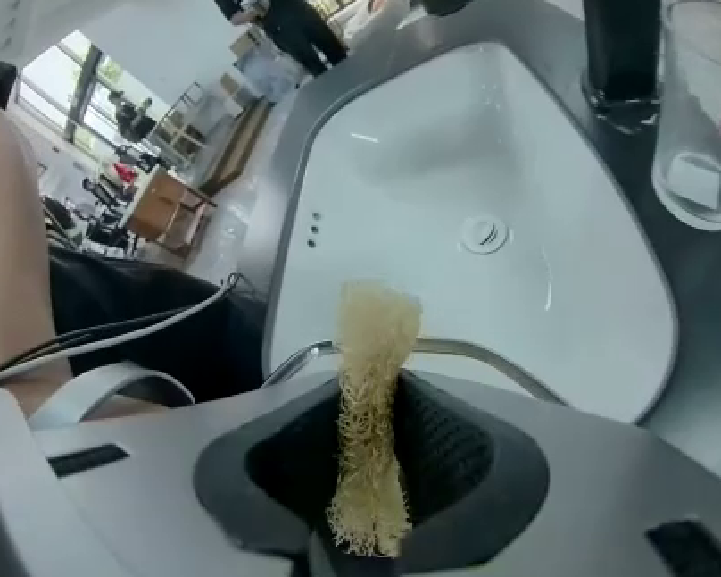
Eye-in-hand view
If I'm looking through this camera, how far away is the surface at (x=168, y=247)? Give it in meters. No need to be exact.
Somewhere near 2.62 m.

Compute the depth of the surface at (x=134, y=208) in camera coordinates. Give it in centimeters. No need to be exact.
229 cm, roughly.

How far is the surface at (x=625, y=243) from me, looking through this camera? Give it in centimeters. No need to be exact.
Roughly 12 cm.

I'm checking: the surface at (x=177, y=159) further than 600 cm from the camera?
No.

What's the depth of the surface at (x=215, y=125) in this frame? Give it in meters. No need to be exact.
Maybe 3.50 m.

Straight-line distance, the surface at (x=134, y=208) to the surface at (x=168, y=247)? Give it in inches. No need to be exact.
approx 22 in

